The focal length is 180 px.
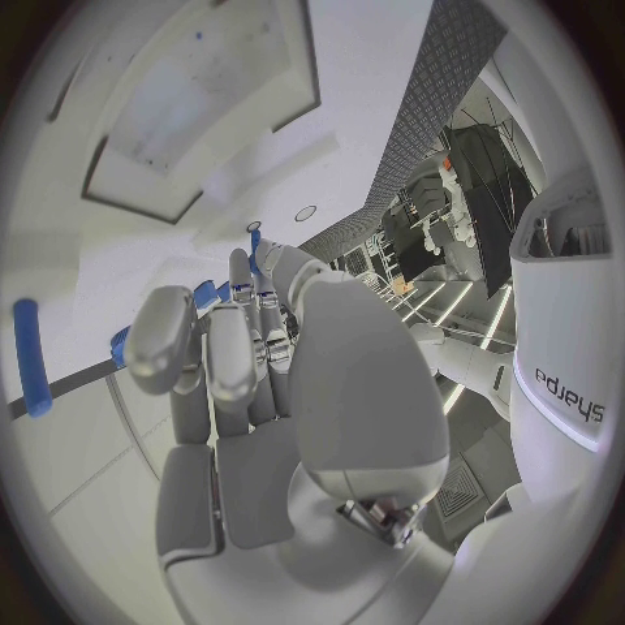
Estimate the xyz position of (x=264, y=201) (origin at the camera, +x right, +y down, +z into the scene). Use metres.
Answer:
(-0.027, -0.059, 0.107)

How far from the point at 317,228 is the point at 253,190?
139 millimetres

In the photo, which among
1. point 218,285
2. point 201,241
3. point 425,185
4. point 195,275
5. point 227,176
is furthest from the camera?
point 425,185

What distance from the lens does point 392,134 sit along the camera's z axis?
0.350 ft

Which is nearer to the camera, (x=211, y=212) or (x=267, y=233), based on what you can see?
(x=211, y=212)

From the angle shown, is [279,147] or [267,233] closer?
[279,147]

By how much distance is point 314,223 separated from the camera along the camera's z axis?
0.198 meters

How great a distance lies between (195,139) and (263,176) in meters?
0.044

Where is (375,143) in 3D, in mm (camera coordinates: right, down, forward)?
(55, -104, 107)

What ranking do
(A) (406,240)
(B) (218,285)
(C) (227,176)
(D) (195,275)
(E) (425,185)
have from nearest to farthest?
(C) (227,176), (D) (195,275), (B) (218,285), (E) (425,185), (A) (406,240)

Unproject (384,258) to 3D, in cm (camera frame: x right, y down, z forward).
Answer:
(138.7, -73.9, 284.8)

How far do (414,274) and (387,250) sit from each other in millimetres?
735

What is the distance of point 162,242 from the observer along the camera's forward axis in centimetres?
8.0

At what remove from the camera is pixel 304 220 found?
6.84 inches

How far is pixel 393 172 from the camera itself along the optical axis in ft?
0.558

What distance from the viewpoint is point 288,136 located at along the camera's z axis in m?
0.068

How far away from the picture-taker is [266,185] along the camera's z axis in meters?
0.093

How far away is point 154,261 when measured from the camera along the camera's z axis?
0.087m

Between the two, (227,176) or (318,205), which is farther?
(318,205)

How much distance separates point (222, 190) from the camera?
0.254 ft

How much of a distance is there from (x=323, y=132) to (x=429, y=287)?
3.591m

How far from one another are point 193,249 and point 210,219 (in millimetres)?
28

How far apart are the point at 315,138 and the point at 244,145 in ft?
0.138
